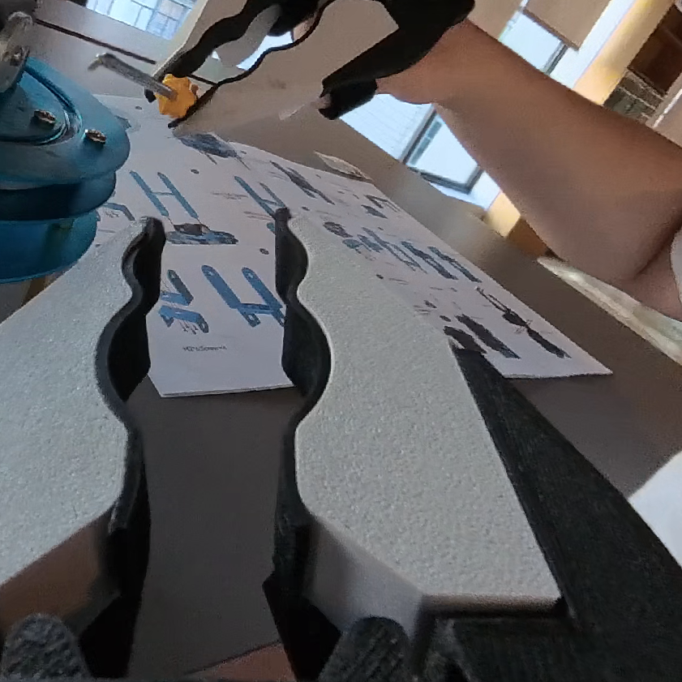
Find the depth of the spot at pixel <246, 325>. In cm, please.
28.7 centimetres
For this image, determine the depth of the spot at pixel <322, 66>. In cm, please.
26.0 centimetres
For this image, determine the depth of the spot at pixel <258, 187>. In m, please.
0.414 metres
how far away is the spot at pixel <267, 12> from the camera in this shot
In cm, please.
27.5 centimetres
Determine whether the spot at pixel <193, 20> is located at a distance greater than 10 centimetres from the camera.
yes
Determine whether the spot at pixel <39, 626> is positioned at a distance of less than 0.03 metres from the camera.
no
